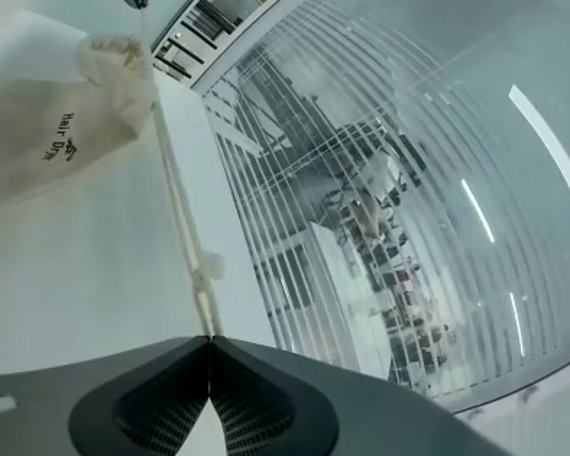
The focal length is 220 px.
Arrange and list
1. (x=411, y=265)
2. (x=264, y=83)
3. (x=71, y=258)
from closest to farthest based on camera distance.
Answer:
(x=71, y=258) < (x=411, y=265) < (x=264, y=83)

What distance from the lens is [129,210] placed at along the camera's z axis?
0.266 meters

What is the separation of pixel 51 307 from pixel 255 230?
1.374ft

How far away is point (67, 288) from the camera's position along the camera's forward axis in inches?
6.09

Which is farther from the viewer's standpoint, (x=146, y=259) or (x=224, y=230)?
(x=224, y=230)

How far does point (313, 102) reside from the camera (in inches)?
19.74

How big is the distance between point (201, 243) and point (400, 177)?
381 millimetres

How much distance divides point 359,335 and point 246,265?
0.853 feet

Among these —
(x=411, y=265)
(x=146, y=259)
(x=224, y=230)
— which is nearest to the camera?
(x=146, y=259)

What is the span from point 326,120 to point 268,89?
0.213 meters

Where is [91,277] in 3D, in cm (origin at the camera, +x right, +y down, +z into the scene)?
(-22.0, 5.9, 18.5)

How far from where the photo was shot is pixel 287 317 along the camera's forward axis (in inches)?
17.64

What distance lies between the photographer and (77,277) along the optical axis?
0.555 ft

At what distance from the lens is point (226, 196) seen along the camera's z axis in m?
0.517

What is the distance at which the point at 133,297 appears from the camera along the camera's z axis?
22.1 centimetres

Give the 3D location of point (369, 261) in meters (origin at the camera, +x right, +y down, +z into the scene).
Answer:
(0.154, 0.058, 0.403)

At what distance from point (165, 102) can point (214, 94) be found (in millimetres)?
243

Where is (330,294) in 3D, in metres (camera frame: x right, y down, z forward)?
(0.090, 0.125, 0.422)

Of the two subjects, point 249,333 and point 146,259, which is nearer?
point 146,259

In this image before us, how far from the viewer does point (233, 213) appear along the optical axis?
511 millimetres

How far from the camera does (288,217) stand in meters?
0.485

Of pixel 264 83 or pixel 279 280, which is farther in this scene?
pixel 264 83

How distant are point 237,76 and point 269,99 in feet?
0.616
